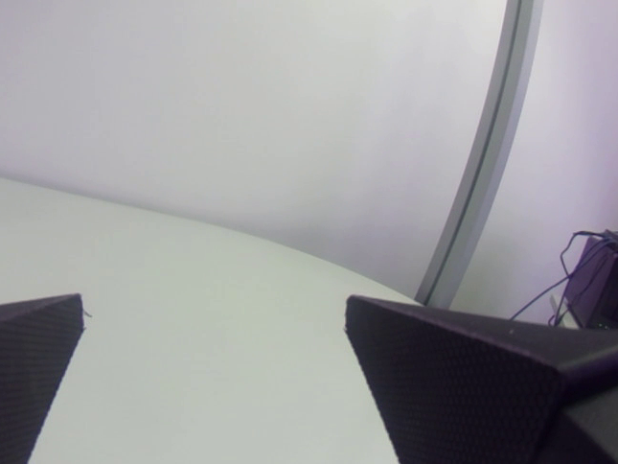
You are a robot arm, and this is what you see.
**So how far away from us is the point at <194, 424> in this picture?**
31.8 cm

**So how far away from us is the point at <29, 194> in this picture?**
61.5 cm

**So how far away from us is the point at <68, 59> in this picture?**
61.8 cm

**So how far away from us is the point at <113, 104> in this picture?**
67.4 cm

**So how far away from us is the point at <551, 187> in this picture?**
111.2 cm

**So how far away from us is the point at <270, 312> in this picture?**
54.7 cm

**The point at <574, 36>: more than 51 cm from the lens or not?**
yes

